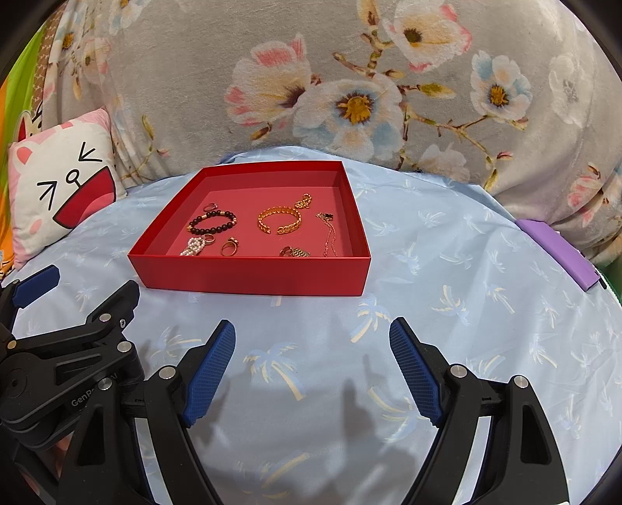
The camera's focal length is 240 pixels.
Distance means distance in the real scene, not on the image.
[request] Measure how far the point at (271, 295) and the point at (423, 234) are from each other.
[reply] ~222 millimeters.
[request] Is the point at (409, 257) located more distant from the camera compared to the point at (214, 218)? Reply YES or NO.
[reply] NO.
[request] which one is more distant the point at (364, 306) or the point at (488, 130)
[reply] The point at (488, 130).
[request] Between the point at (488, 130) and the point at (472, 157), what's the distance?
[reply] ~76 millimeters.
